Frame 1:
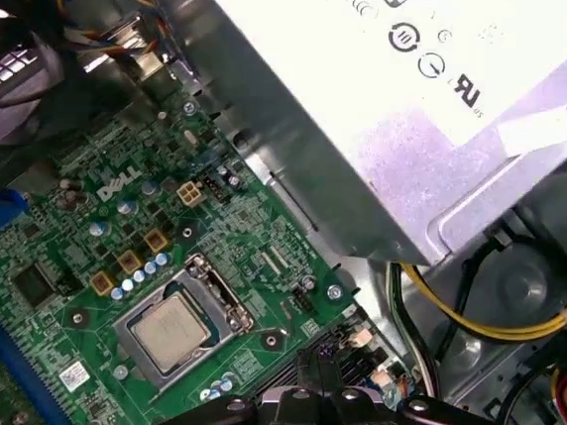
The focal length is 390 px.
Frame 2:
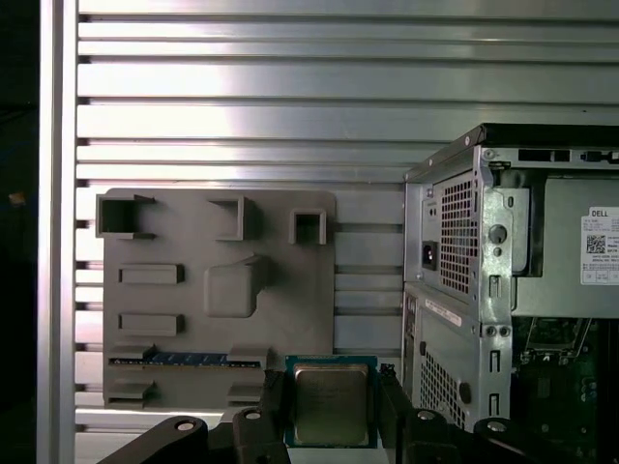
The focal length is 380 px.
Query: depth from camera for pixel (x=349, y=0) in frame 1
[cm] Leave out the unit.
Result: 8.2
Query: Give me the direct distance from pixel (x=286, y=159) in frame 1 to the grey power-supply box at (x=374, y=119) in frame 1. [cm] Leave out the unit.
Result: 7.3
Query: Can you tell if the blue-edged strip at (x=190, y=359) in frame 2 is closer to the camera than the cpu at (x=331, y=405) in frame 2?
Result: No.
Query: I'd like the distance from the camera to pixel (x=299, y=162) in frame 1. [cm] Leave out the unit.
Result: 13.1
